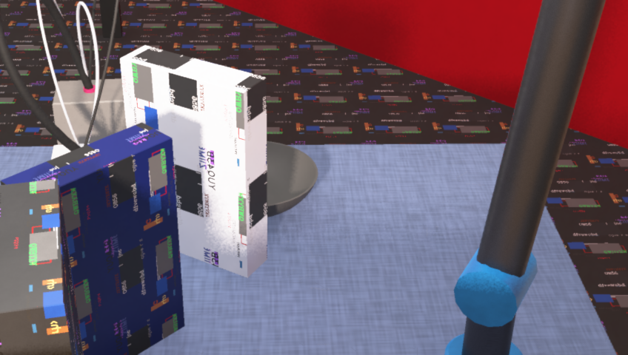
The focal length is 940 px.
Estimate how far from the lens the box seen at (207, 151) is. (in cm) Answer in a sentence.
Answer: The z-distance from the camera to the box seen at (207, 151) is 116.9 centimetres.
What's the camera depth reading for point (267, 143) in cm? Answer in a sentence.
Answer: The range from the camera to point (267, 143) is 145.1 centimetres.
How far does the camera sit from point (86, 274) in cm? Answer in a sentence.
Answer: Seen from the camera, point (86, 274) lies at a depth of 99.5 centimetres.
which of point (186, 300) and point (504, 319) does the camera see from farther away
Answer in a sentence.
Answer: Of point (186, 300) and point (504, 319), the one with the larger depth is point (186, 300).
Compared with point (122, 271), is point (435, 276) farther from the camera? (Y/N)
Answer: Y
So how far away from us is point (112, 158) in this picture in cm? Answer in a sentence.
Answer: From the viewpoint of this photo, point (112, 158) is 97.3 centimetres away.
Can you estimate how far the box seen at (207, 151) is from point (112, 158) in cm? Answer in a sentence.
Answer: Between point (112, 158) and the box seen at (207, 151), the distance is 21.1 centimetres.
